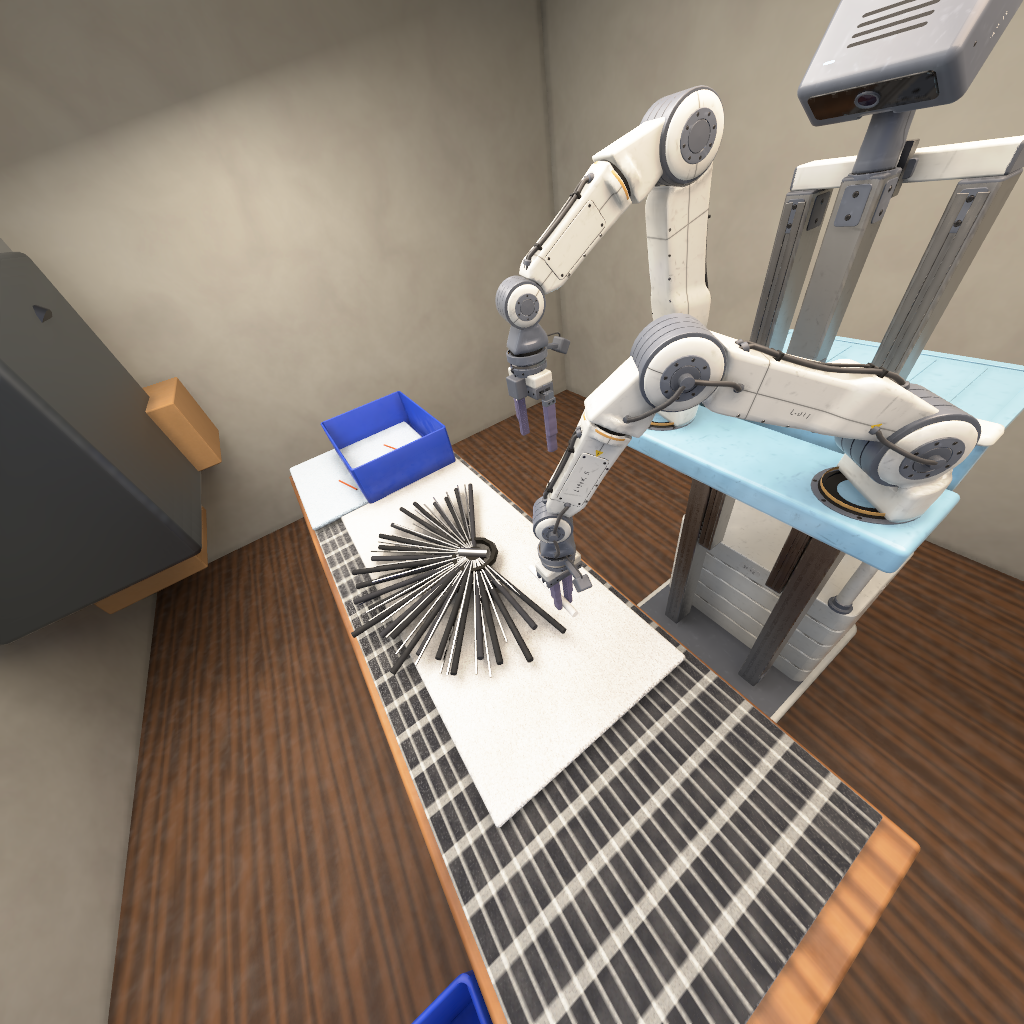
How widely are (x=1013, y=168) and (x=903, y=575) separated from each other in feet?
5.999

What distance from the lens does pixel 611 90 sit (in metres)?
1.958

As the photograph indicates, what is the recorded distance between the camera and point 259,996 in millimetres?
1069

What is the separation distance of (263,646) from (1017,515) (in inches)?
133.12

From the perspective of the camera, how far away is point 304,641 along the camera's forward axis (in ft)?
6.321

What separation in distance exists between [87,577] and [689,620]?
2082 mm

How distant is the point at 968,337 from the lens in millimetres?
1373

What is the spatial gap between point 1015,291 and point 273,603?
11.136 ft

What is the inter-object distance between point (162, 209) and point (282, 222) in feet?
1.539

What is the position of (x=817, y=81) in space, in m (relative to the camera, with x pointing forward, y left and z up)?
(0.432, -0.350, 0.494)

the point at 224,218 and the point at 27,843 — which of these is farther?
the point at 224,218

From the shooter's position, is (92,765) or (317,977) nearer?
(317,977)

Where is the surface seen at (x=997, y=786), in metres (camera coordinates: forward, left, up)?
(1.138, -1.467, -0.829)

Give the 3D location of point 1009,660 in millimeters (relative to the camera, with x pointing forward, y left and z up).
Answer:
(1371, -1810, -540)

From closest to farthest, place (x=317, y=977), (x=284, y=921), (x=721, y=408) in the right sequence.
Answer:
(x=721, y=408) < (x=317, y=977) < (x=284, y=921)

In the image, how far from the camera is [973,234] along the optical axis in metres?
0.466

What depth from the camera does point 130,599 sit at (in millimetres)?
1660

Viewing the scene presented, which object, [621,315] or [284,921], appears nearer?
[284,921]

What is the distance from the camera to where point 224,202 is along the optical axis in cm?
175.7

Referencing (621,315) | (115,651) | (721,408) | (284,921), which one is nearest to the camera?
(721,408)

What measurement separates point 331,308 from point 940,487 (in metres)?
2.607

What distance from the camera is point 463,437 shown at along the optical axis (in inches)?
123.63

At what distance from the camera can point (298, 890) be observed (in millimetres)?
1222
